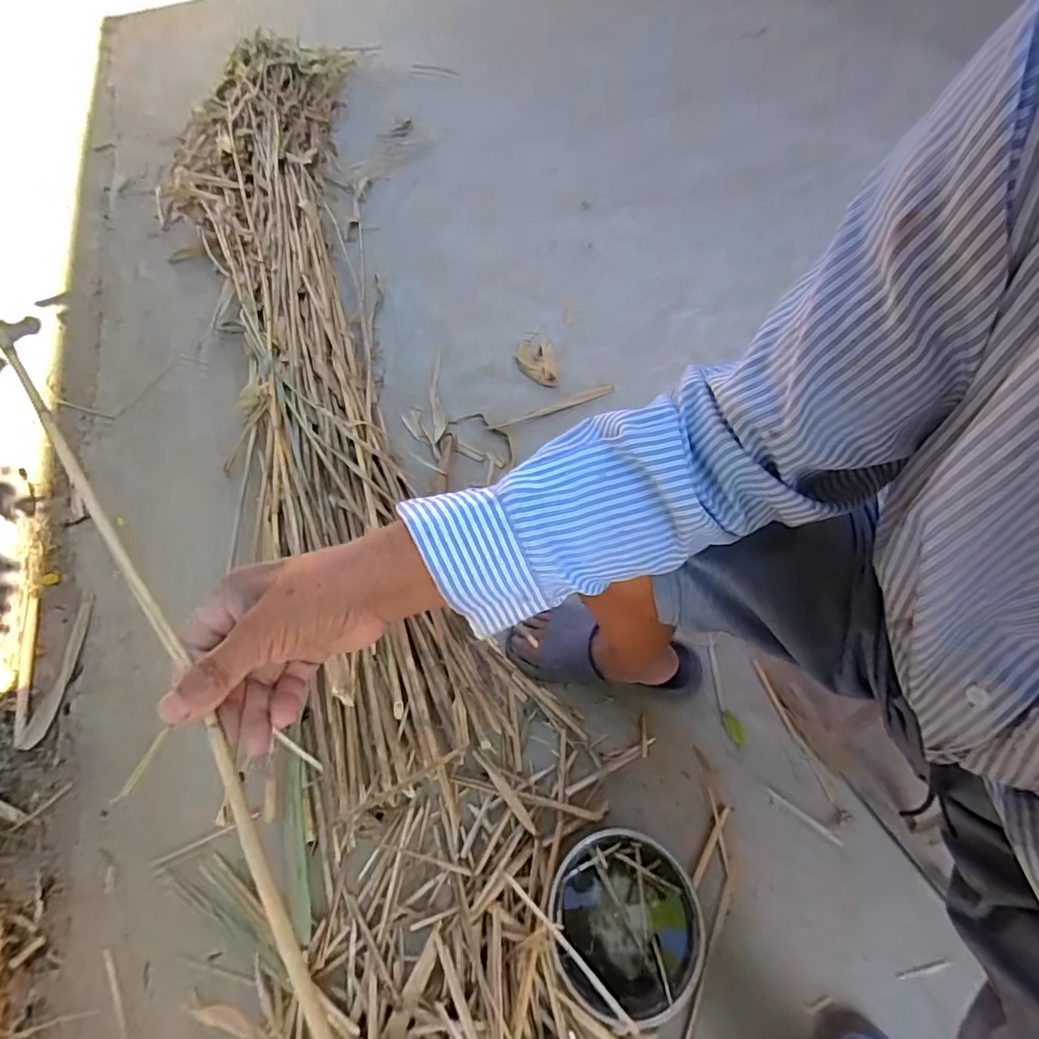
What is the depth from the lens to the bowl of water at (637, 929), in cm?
60.8
